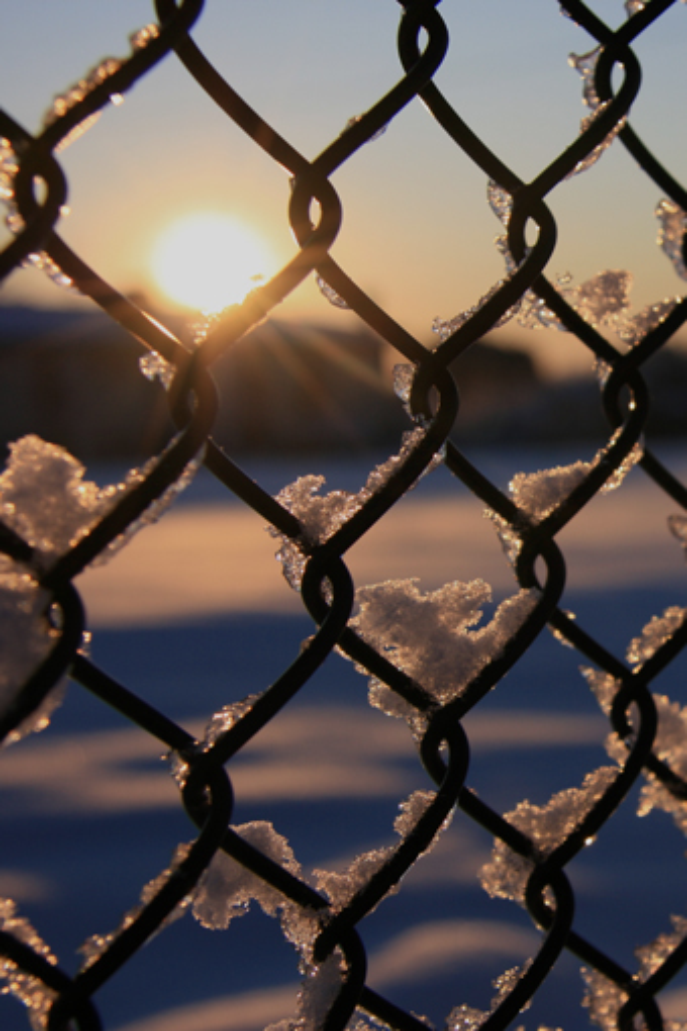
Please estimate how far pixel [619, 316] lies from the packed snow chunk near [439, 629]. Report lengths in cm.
9.8 cm
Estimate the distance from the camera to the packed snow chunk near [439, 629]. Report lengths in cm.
36.5 cm
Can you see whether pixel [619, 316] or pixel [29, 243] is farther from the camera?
Pixel [619, 316]
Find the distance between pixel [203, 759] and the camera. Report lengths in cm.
31.3 cm
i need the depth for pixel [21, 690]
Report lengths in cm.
29.0 cm
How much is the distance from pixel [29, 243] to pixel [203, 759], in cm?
10.9 cm
